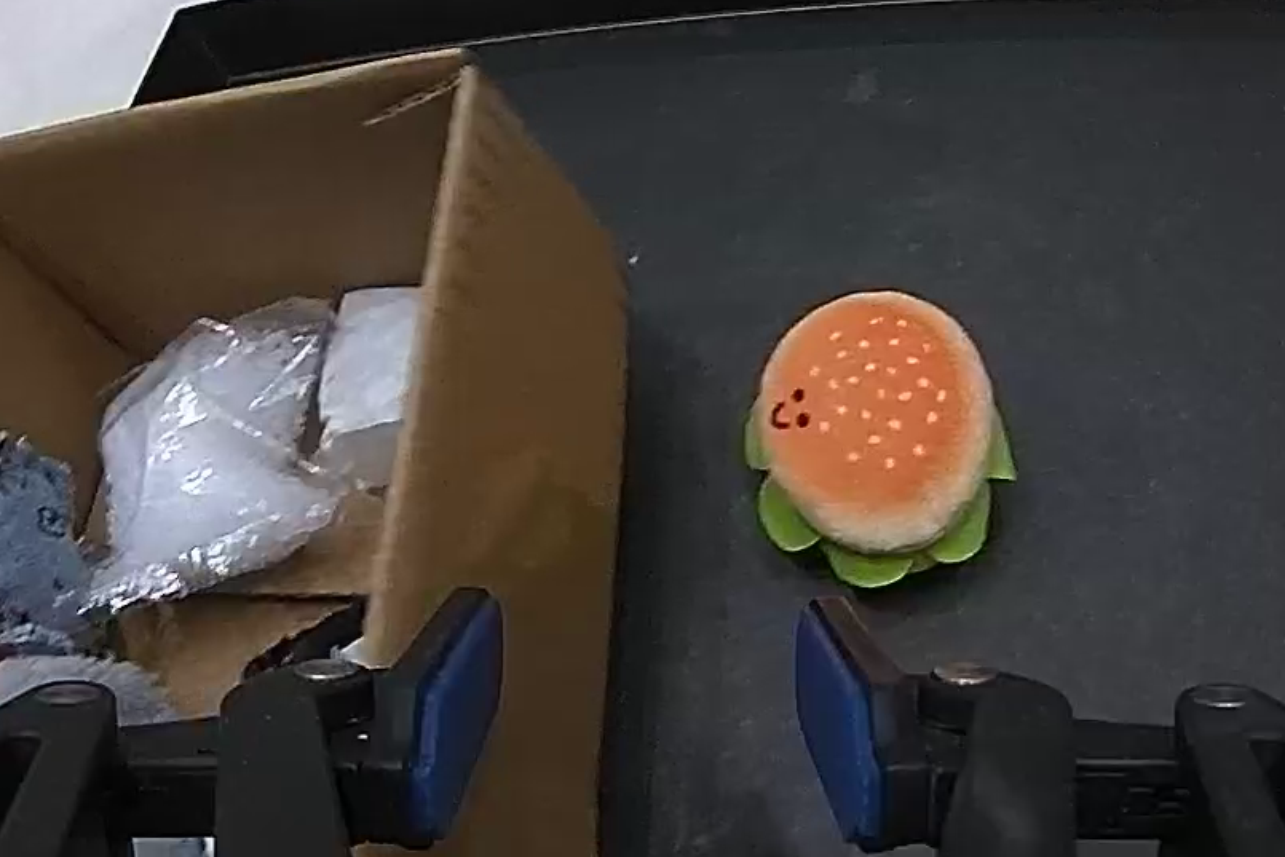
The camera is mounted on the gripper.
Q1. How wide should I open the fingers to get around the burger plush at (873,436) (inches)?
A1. Approx. 1.9 in.

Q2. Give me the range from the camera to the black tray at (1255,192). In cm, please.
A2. Approx. 27.0 cm.

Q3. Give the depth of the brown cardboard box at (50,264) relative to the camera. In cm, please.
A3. Approx. 28.3 cm.

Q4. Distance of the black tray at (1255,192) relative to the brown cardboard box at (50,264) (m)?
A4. Approx. 0.309 m.

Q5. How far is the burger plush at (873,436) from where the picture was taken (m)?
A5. Approx. 0.232 m.

